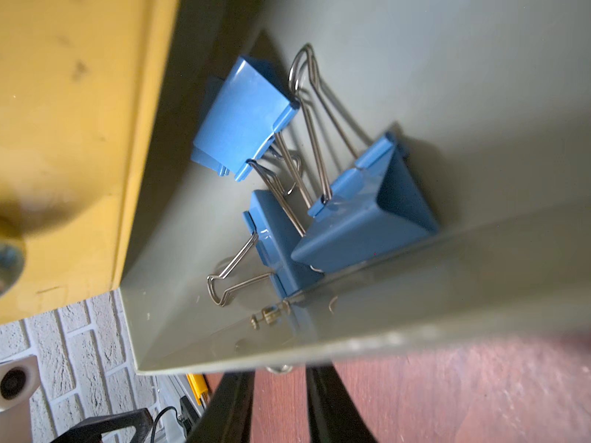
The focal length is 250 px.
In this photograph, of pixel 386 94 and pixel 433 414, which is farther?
pixel 433 414

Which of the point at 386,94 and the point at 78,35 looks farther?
the point at 386,94

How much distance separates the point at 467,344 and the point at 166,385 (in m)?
0.62

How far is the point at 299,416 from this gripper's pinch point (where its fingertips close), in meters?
0.14

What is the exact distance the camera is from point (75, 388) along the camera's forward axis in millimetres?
496

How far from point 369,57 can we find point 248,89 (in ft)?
0.15

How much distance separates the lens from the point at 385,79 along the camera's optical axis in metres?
0.08

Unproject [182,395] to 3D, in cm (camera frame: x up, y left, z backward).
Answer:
(-30.3, 21.2, -45.8)

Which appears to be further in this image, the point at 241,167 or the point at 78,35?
the point at 241,167

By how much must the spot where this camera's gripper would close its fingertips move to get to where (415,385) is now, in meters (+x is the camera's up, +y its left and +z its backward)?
(-0.026, -0.063, -0.031)

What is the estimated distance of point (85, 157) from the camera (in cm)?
5.8

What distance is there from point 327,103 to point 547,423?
13.5 centimetres

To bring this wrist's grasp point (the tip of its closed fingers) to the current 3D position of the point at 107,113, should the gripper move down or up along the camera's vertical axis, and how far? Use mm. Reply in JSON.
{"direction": "up", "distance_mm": 71}

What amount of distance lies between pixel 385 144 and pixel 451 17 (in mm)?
32

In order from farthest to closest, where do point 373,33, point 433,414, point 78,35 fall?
point 433,414 > point 373,33 > point 78,35

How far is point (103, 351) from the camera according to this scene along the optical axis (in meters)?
0.52

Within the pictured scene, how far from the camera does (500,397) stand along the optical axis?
4.05 inches

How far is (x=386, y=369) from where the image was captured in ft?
0.45

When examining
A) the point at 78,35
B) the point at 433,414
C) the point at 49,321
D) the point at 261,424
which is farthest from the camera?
the point at 49,321

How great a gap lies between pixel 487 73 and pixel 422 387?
126mm

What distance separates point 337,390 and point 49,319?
618mm

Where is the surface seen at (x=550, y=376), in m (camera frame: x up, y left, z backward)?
(-0.050, -0.087, -0.091)

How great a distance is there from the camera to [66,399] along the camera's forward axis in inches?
19.21

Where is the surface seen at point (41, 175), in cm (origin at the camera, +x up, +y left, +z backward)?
(1.0, 6.2, -5.7)

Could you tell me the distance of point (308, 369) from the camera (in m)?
0.08

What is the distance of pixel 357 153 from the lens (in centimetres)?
9.7

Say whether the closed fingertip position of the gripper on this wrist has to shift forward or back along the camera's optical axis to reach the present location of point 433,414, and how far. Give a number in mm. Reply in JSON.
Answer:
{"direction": "forward", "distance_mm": 28}
